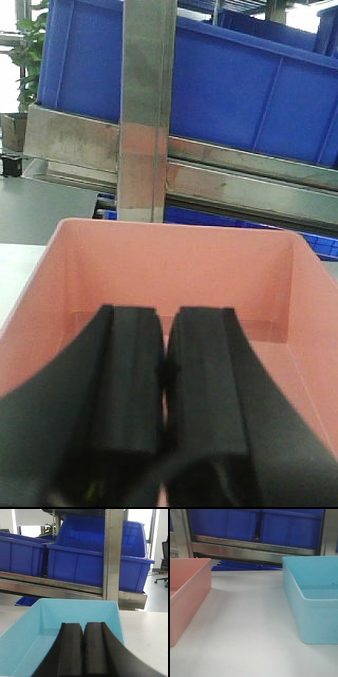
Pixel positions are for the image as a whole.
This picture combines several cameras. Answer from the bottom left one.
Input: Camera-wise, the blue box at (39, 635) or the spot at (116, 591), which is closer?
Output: blue box at (39, 635)
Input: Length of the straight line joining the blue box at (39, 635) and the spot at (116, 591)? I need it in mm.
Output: 333
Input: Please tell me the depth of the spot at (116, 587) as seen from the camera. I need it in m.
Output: 0.677
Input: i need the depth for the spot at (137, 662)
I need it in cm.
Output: 7.3
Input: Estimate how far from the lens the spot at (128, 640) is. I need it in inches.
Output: 21.1
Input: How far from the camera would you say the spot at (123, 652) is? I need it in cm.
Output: 8.1
